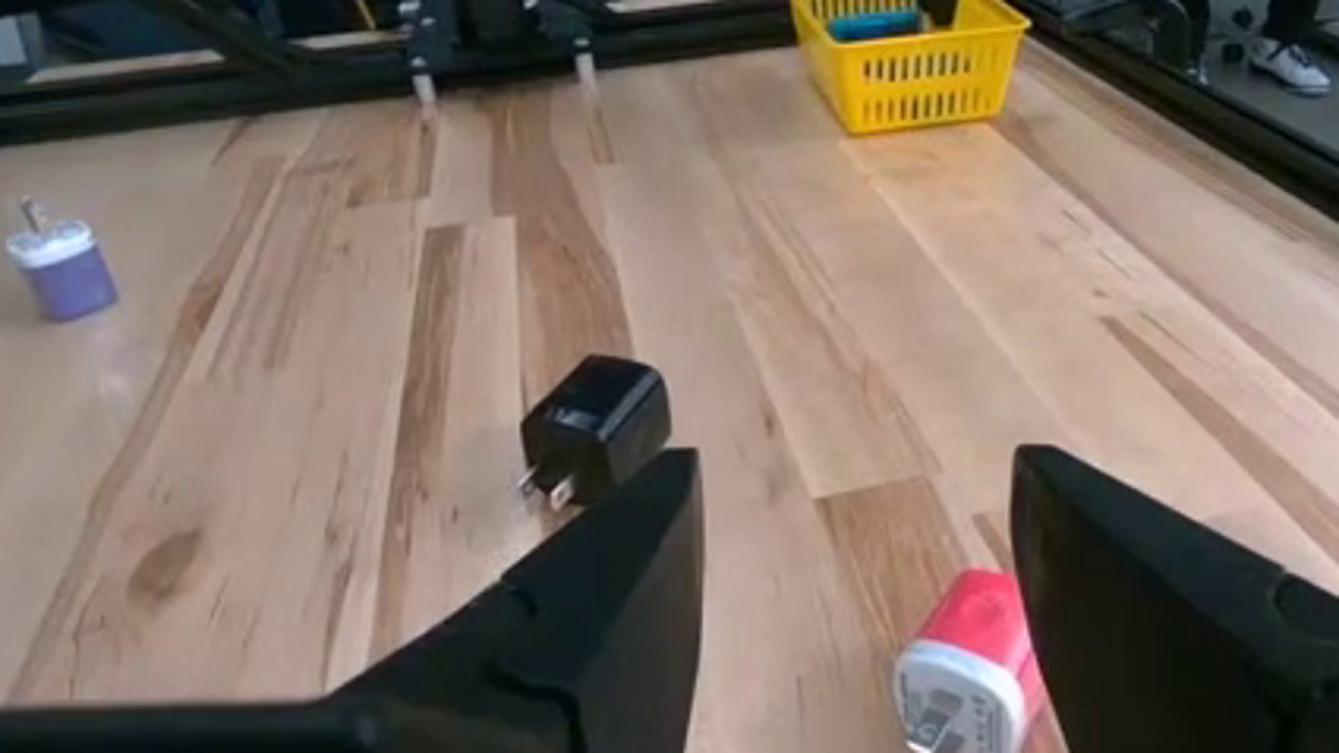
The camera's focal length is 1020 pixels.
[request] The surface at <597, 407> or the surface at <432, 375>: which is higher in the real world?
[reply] The surface at <597, 407> is higher.
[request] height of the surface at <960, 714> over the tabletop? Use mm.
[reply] It's 22 mm up.
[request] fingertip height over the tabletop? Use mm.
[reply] I'd estimate 141 mm.
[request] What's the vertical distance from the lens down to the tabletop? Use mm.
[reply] The camera is at 212 mm.
